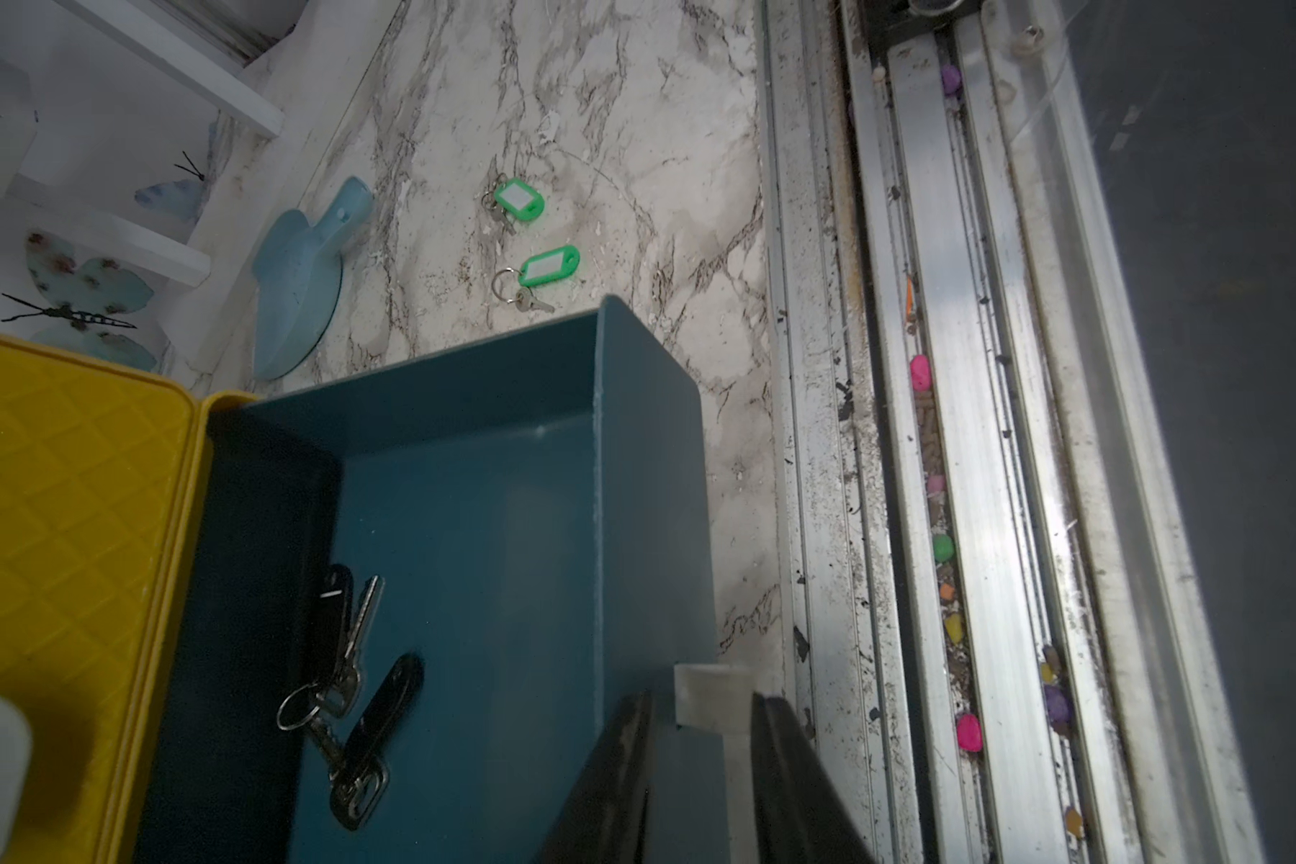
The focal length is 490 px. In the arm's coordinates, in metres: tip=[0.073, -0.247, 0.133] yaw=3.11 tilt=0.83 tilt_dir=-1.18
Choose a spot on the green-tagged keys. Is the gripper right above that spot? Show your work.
Green-tagged keys: at (549, 265)
Going straight down, the gripper lands at: (727, 696)
Gap right in the picture ~ -0.156 m
Gap up in the picture ~ 0.208 m
Picture right, in the arm's axes = (cos(yaw), sin(yaw)) = (cos(3.11), sin(3.11)) = (-1.000, 0.032)
Picture up, in the arm's axes = (-sin(yaw), cos(yaw)) = (-0.032, -1.000)
Move = gap right * picture right + gap up * picture up = -0.156 * (-1.000, 0.032) + 0.208 * (-0.032, -1.000) = (0.149, -0.213) m
Goal = tip + move = (0.073, -0.247) + (0.149, -0.213) = (0.222, -0.460) m
Distance to move = sqrt(0.149**2 + (-0.213)**2) = 0.260 m
Lined up (within 0.02 m)? 0.260 >= 0.02, so no
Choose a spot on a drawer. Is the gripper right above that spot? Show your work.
Drawer: at (479, 479)
Going straight down, the gripper lands at: (727, 696)
Gap right in the picture ~ -0.123 m
Gap up in the picture ~ 0.062 m
Picture right, in the arm's axes = (cos(yaw), sin(yaw)) = (cos(3.11), sin(3.11)) = (-1.000, 0.032)
Picture up, in the arm's axes = (-sin(yaw), cos(yaw)) = (-0.032, -1.000)
Move = gap right * picture right + gap up * picture up = -0.123 * (-1.000, 0.032) + 0.062 * (-0.032, -1.000) = (0.121, -0.066) m
Goal = tip + move = (0.073, -0.247) + (0.121, -0.066) = (0.194, -0.313) m
Distance to move = sqrt(0.121**2 + (-0.066)**2) = 0.138 m
Lined up (within 0.02 m)? 0.138 >= 0.02, so no
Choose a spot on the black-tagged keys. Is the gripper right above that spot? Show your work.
Black-tagged keys: at (351, 695)
Going straight down, the gripper lands at: (727, 696)
Gap right in the picture ~ -0.178 m
Gap up in the picture ~ -0.019 m
Picture right, in the arm's axes = (cos(yaw), sin(yaw)) = (cos(3.11), sin(3.11)) = (-1.000, 0.032)
Picture up, in the arm's axes = (-sin(yaw), cos(yaw)) = (-0.032, -1.000)
Move = gap right * picture right + gap up * picture up = -0.178 * (-1.000, 0.032) + (-0.019) * (-0.032, -1.000) = (0.179, 0.013) m
Goal = tip + move = (0.073, -0.247) + (0.179, 0.013) = (0.252, -0.234) m
Distance to move = sqrt(0.179**2 + 0.013**2) = 0.179 m
Lined up (within 0.02 m)? 0.179 >= 0.02, so no
